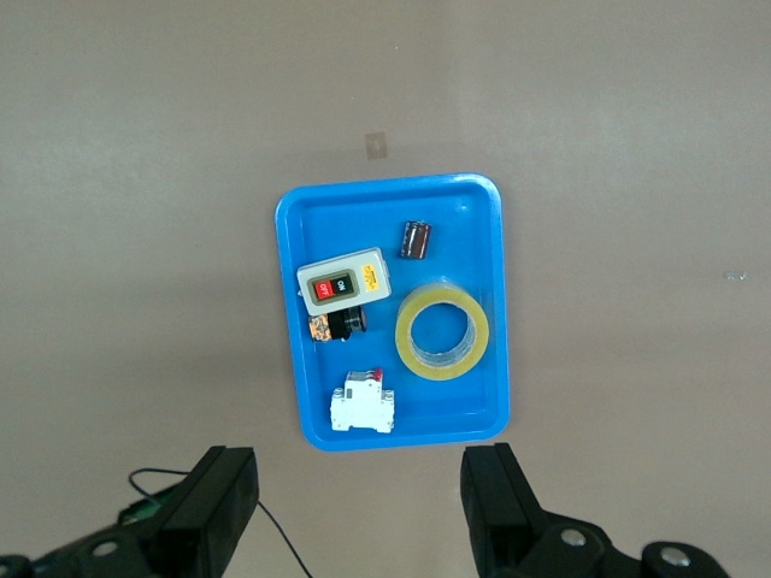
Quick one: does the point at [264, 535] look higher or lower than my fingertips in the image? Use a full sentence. The point at [264, 535] is lower in the image.
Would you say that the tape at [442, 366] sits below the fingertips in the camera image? No.
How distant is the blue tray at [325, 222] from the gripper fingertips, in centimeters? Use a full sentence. The gap from the gripper tips to the blue tray at [325, 222] is around 43.7 cm.
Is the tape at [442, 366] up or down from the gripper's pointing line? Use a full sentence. To aim directly at the tape at [442, 366], the end effector must shift, in its own frame, down.
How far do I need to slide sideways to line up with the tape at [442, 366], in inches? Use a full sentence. The arm's lateral step to align the jaws with the tape at [442, 366] is 2.9 in to the right.
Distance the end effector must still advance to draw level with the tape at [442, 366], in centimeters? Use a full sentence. To be level with the tape at [442, 366], the gripper must still advance 39.3 cm.
